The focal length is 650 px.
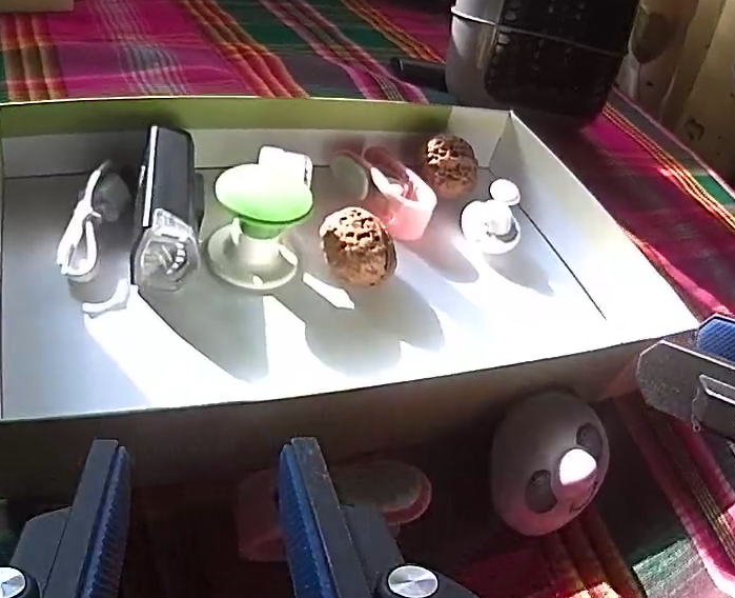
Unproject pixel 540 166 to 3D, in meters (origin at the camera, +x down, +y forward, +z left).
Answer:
(-0.062, 0.301, -0.086)

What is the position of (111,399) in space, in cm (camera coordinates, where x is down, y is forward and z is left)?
(2.9, 17.5, 7.3)

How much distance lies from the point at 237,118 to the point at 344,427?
0.146 metres

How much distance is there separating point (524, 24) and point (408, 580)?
33.4cm

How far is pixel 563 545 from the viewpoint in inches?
7.46

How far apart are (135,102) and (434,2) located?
15.81 inches

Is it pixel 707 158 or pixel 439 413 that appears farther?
pixel 707 158

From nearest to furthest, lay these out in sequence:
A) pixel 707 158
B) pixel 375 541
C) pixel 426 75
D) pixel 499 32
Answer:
pixel 375 541
pixel 499 32
pixel 426 75
pixel 707 158

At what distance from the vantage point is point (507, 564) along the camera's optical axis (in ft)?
0.587

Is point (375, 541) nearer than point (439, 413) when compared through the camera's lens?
Yes

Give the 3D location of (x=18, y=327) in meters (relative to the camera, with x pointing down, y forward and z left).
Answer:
(0.009, 0.180, 0.108)

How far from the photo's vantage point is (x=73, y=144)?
231 millimetres

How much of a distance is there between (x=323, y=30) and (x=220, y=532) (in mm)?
372

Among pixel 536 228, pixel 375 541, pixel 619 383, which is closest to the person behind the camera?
pixel 375 541

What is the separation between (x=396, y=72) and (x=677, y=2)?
1.022 feet

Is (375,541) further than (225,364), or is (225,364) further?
(225,364)

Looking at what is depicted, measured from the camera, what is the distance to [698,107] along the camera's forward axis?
89.0 cm

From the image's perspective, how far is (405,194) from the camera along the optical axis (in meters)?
0.275

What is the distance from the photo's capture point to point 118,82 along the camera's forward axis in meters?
0.303

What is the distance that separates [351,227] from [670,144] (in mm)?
372

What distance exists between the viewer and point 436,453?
198 millimetres

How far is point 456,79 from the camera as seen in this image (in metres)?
0.371

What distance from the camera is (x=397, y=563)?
89mm
